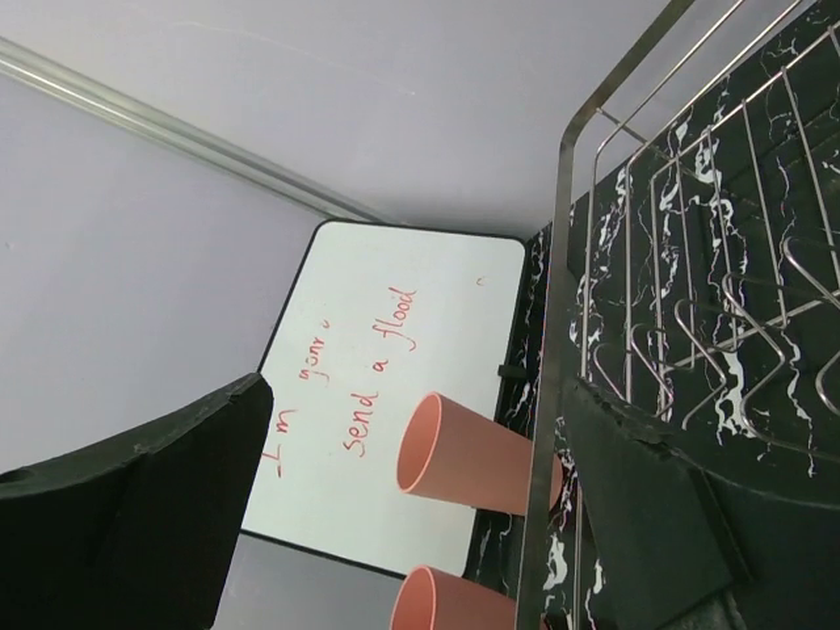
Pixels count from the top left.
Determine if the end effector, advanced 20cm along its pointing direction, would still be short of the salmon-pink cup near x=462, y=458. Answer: No.
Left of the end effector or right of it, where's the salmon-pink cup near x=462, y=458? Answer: That's right.
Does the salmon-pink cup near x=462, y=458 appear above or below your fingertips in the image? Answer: The salmon-pink cup near x=462, y=458 appears below the fingertips in the image.
